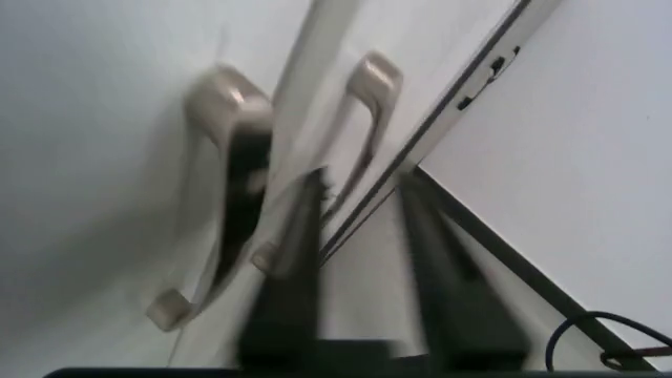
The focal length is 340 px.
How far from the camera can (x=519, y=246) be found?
0.989 meters
